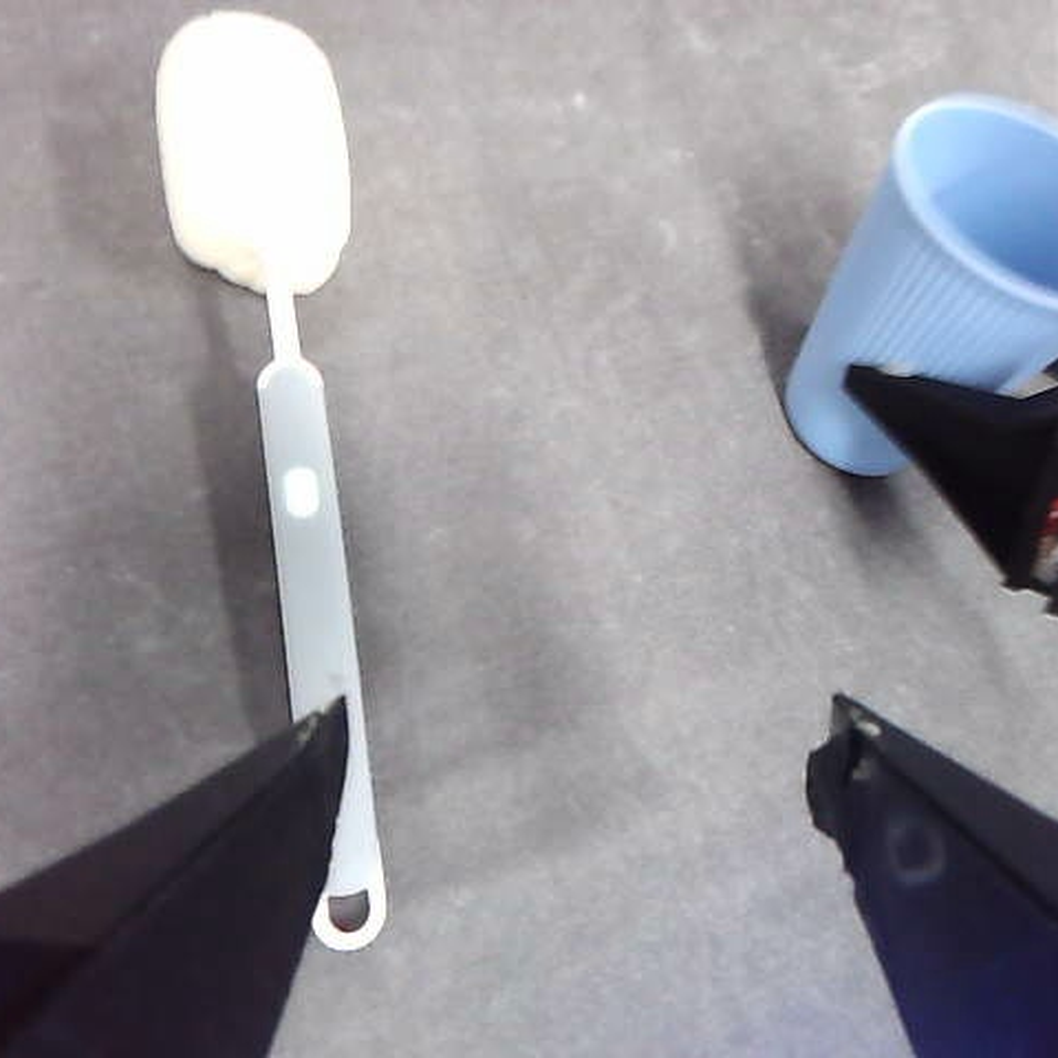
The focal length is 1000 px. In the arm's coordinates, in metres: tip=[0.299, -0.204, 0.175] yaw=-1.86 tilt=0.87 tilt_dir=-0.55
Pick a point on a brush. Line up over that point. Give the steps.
Brush: pixel (305, 554)
Spot straight below the gripper: (412, 894)
Offset right in the picture: about -0.041 m
Offset up in the picture: about 0.087 m
Picture right, in the arm's axes = (cos(yaw), sin(yaw)) = (cos(-1.86), sin(-1.86)) = (-0.285, -0.958)
Picture up, in the arm's axes = (-sin(yaw), cos(yaw)) = (0.958, -0.285)
Move = offset right * picture right + offset up * picture up = -0.041 * (-0.285, -0.958) + 0.087 * (0.958, -0.285) = (0.095, 0.014) m
Target = tip + move = (0.299, -0.204) + (0.095, 0.014) = (0.394, -0.190) m
Distance to move = sqrt(0.095^2 + 0.014^2) = 0.096 m
Lined up before moving (within 0.02 m)? 0.096 >= 0.02, so no
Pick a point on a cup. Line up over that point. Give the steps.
Cup: pixel (970, 265)
Spot straight below the gripper: (412, 894)
Offset right in the picture: about 0.125 m
Offset up in the picture: about 0.153 m
Picture right, in the arm's axes = (cos(yaw), sin(yaw)) = (cos(-1.86), sin(-1.86)) = (-0.285, -0.958)
Picture up, in the arm's axes = (-sin(yaw), cos(yaw)) = (0.958, -0.285)
Move = offset right * picture right + offset up * picture up = 0.125 * (-0.285, -0.958) + 0.153 * (0.958, -0.285) = (0.111, -0.163) m
Target = tip + move = (0.299, -0.204) + (0.111, -0.163) = (0.410, -0.367) m
Distance to move = sqrt(0.111^2 + (-0.163)^2) = 0.197 m
Lined up before moving (within 0.02 m)? 0.197 >= 0.02, so no
